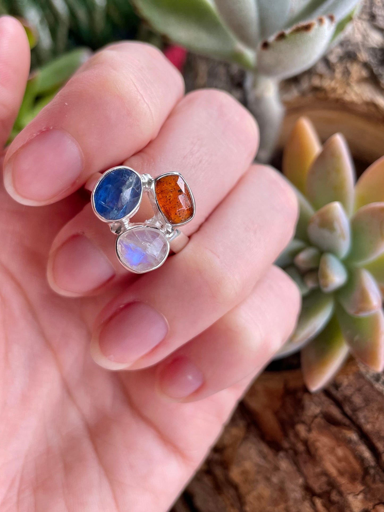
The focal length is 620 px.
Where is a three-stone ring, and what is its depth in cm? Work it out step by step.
Position in the image: (149, 232)
Edge pixels: (121, 165), (164, 261)
Size in the image = √((164 − 121)² + (261 − 165)²) = 105 px
True size ≈ 2.0 cm
Distance = focal length × true size ÷ size in the image = 620 × 2.0 ÷ 105 = 11.8 cm
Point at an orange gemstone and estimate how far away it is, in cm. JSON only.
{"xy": [174, 198], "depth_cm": 11.6}
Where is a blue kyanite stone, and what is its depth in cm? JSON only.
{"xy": [117, 194], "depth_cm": 11.3}
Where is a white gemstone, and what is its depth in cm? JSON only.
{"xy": [142, 248], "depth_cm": 11.5}
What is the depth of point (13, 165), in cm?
11.4
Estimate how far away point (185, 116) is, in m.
0.134
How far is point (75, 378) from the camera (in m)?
0.143
